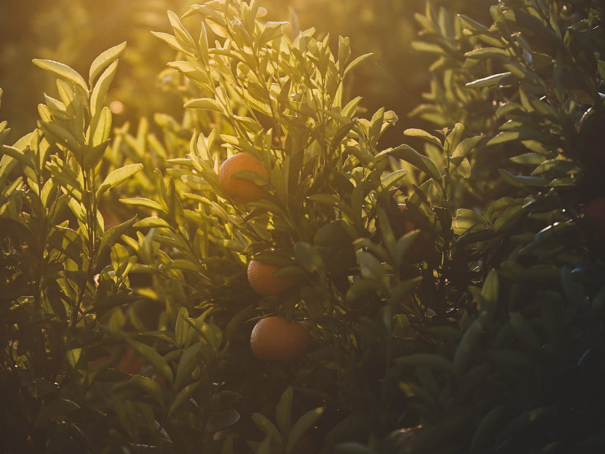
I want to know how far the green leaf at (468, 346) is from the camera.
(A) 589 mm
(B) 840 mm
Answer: B
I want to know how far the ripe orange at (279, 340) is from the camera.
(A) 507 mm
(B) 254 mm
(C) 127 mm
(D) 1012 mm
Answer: D
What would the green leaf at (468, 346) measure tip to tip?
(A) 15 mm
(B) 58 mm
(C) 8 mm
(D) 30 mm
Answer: B
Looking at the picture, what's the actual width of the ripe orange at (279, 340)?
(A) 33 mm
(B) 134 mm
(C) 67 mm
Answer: C
